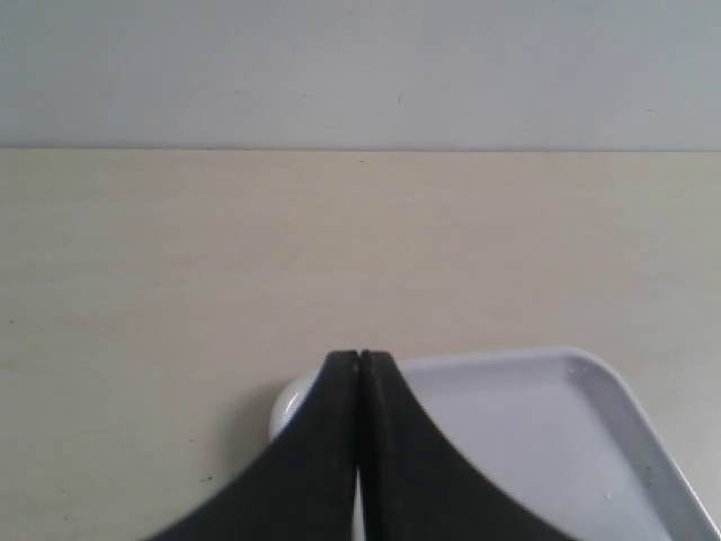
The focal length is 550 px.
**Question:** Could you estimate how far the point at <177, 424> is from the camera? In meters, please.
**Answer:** 0.248 meters

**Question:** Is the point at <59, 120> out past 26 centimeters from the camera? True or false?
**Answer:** true

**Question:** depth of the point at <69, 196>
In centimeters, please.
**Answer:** 32.8 centimeters

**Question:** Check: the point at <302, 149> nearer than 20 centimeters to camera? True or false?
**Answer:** false

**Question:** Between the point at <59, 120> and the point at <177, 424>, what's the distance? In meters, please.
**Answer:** 0.211 meters

